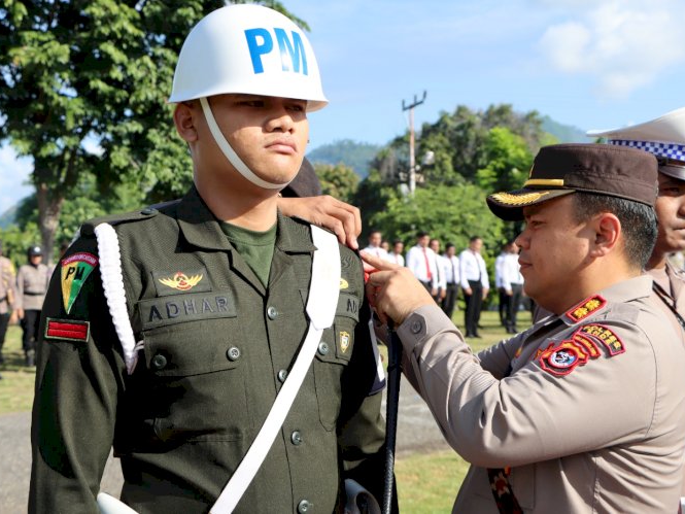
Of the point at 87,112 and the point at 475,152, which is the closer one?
the point at 87,112

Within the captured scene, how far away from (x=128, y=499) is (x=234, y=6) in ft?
4.24

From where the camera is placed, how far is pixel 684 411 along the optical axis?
221 cm

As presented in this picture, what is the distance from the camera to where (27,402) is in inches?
380

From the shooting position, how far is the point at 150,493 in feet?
6.62

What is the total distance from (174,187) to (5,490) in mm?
15054

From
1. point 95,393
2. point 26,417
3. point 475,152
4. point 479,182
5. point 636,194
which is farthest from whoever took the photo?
point 475,152

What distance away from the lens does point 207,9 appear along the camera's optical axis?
21.0 meters

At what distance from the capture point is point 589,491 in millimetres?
2059

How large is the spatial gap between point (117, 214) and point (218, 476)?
75 cm

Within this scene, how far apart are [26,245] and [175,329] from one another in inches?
1509

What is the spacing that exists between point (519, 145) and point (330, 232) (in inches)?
1529

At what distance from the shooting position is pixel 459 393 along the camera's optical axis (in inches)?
82.1

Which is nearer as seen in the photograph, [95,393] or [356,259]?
[95,393]

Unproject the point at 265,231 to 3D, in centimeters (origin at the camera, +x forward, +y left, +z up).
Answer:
(232, 22, 7)

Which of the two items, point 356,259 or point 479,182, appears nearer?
point 356,259

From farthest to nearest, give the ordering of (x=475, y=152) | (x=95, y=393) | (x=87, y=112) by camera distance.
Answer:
(x=475, y=152)
(x=87, y=112)
(x=95, y=393)

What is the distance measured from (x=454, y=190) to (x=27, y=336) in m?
19.0

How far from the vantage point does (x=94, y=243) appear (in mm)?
2056

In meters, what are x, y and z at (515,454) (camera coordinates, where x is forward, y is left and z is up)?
(2.00, -0.42, -0.48)

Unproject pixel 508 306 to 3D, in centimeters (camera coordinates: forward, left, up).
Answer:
(1845, -371, -111)

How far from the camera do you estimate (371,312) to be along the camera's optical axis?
253cm

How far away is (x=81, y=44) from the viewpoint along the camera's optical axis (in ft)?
63.7
